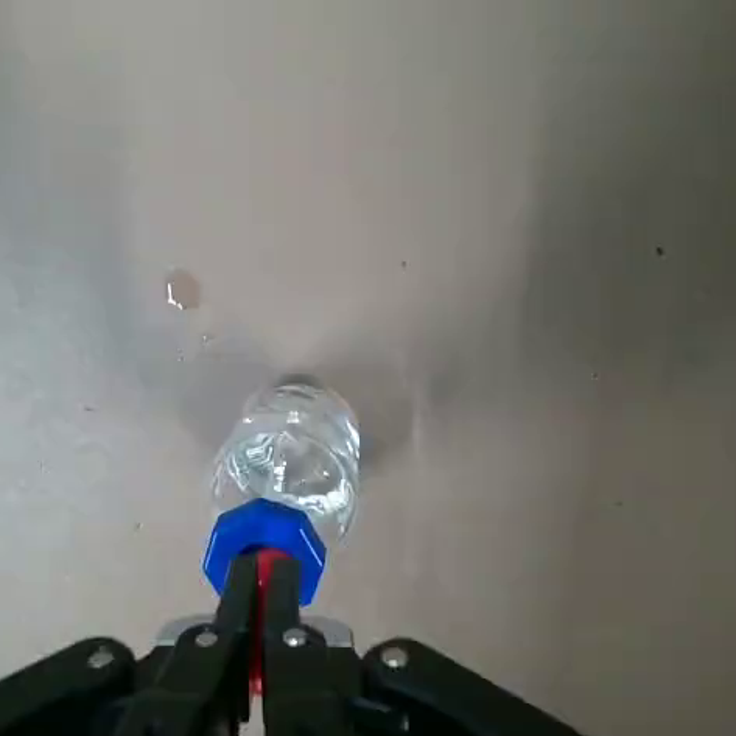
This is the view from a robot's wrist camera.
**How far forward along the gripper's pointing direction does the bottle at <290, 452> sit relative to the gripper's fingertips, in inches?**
approximately 2.2 inches

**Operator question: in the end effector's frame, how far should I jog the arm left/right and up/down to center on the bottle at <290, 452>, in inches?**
right: 0.2 inches and up: 0.9 inches

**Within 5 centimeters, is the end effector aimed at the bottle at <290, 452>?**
yes

